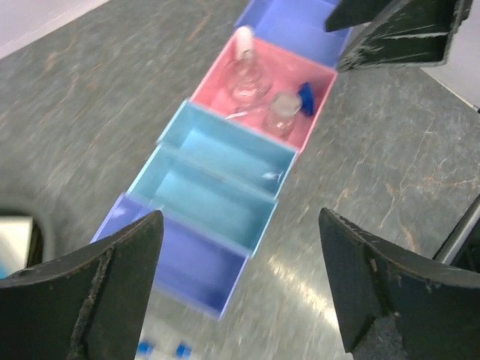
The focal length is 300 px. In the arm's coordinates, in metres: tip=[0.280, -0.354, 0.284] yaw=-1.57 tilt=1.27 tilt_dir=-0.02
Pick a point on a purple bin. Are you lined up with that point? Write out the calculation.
Purple bin: at (199, 271)
Spot straight below the gripper: (228, 270)
Offset right in the image: about -0.039 m
Offset up in the image: about -0.002 m
Image right, in the arm's axes = (cos(yaw), sin(yaw)) = (cos(-1.57), sin(-1.57)) = (0.001, -1.000)
Image up, in the arm's axes = (-sin(yaw), cos(yaw)) = (1.000, 0.001)
Move = offset right * image right + offset up * image up = -0.039 * (0.001, -1.000) + (-0.002) * (1.000, 0.001) = (-0.002, 0.039) m
Target = tip + move = (0.280, -0.354) + (-0.002, 0.039) = (0.278, -0.315) m
Length of the move = sqrt((-0.002)^2 + 0.039^2) = 0.039 m
Lined up (within 0.02 m)? 0.039 >= 0.02, so no
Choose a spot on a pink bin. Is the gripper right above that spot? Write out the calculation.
Pink bin: at (290, 69)
Spot straight below the gripper: (228, 270)
Offset right in the image: about 0.092 m
Offset up in the image: about 0.304 m
Image right, in the arm's axes = (cos(yaw), sin(yaw)) = (cos(-1.57), sin(-1.57)) = (0.001, -1.000)
Image up, in the arm's axes = (-sin(yaw), cos(yaw)) = (1.000, 0.001)
Move = offset right * image right + offset up * image up = 0.092 * (0.001, -1.000) + 0.304 * (1.000, 0.001) = (0.304, -0.092) m
Target = tip + move = (0.280, -0.354) + (0.304, -0.092) = (0.584, -0.446) m
Length of the move = sqrt(0.304^2 + (-0.092)^2) = 0.318 m
Lined up (within 0.02 m)? 0.318 >= 0.02, so no
